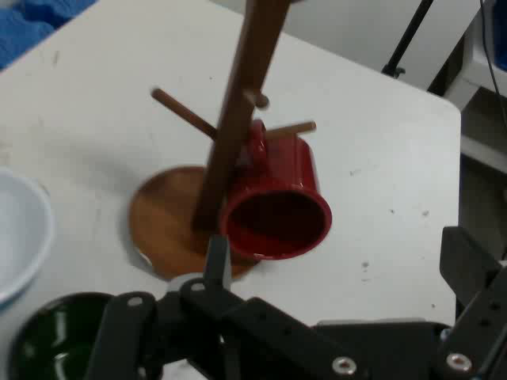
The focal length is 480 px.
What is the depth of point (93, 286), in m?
0.434
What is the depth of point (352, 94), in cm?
75.3
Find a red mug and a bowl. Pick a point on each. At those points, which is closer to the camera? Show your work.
Red mug: at (275, 217), depth ≈ 47.8 cm
Bowl: at (27, 219), depth ≈ 43.0 cm
Depths: 43.0 < 47.8
Closer to the camera: bowl
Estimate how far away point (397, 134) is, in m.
0.717
